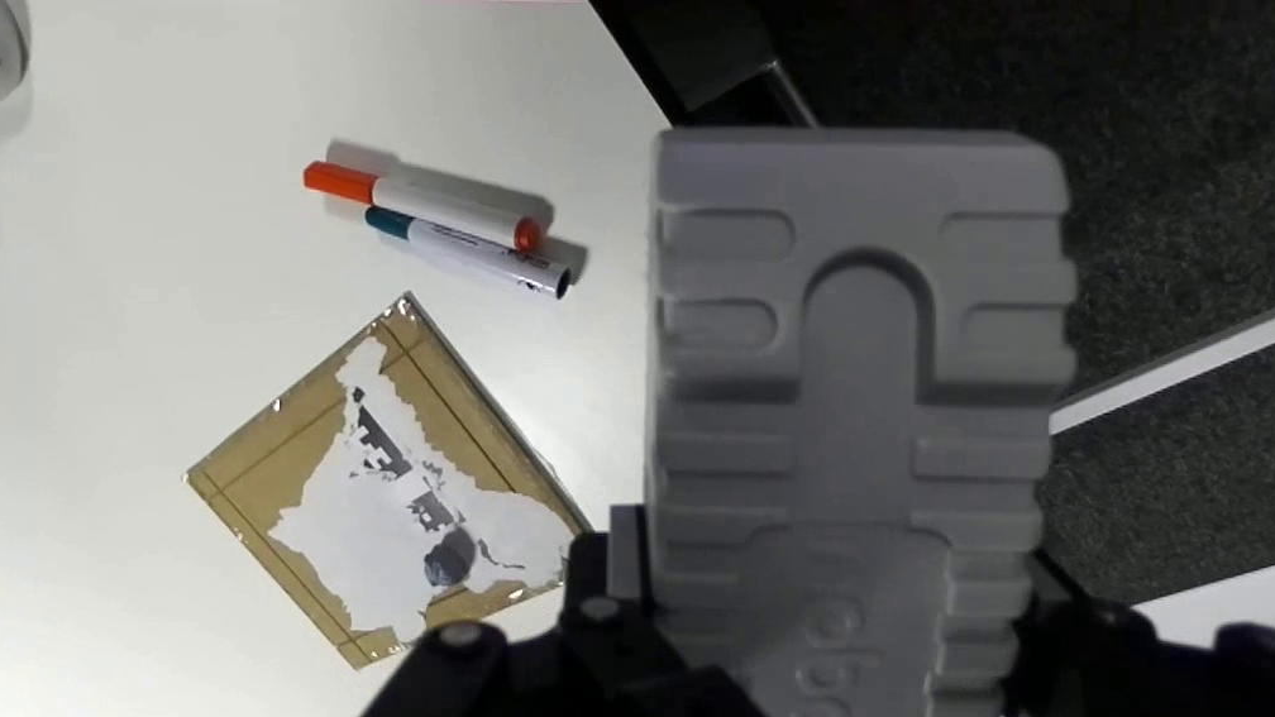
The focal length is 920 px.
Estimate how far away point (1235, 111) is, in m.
0.898
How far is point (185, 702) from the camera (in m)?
0.830
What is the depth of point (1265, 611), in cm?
49.1
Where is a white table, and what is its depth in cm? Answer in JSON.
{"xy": [87, 343], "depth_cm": 63.0}
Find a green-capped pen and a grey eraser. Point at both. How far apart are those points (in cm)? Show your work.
Green-capped pen: pixel (474, 254), depth ~ 46.4 cm
Grey eraser: pixel (859, 378), depth ~ 12.8 cm
Difference in the image plane ~ 14.7 cm
Depth difference = 46.4 - 12.8 = 33.6 cm
Distance = sqrt(difference in the image plane**2 + depth difference**2) = sqrt(14.7**2 + 33.6**2) = 36.7 cm
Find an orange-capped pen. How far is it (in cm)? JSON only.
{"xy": [442, 210], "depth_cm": 46.2}
